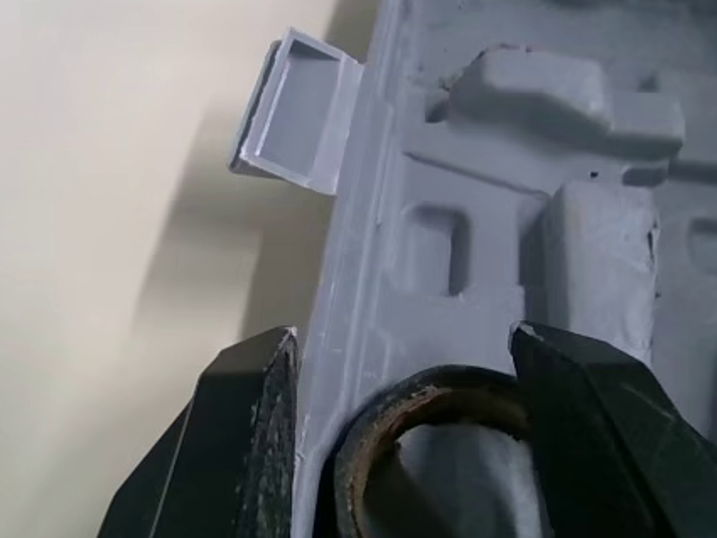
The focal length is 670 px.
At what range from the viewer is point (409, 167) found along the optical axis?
0.138 m

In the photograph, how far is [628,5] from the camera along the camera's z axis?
0.185 metres

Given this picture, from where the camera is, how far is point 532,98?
149mm

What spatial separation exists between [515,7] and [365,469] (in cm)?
13.8

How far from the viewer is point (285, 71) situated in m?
0.145

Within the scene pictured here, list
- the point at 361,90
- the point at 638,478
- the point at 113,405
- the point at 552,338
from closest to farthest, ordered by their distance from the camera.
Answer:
the point at 638,478, the point at 552,338, the point at 113,405, the point at 361,90

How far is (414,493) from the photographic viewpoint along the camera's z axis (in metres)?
0.101

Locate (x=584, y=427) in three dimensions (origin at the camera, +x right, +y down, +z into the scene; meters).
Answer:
(0.025, 0.018, 0.074)

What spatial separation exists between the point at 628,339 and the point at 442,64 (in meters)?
0.084

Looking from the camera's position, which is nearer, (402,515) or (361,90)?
(402,515)

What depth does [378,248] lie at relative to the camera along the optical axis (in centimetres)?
12.4

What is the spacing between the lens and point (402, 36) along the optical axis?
167mm

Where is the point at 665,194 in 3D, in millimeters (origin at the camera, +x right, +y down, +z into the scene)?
(66, -16, 143)

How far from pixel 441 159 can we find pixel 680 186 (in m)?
0.052

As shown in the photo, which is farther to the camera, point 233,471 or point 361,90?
point 361,90

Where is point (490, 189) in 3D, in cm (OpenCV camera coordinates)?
(2.7, -1.6, 13.7)

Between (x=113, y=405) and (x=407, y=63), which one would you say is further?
(x=407, y=63)

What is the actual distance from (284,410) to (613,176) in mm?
94

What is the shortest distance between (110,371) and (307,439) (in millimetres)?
43

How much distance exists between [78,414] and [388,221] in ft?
0.218

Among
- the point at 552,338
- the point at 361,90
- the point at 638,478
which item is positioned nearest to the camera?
the point at 638,478

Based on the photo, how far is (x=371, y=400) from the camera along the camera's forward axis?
4.21 inches

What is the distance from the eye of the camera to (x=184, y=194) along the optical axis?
14.6cm
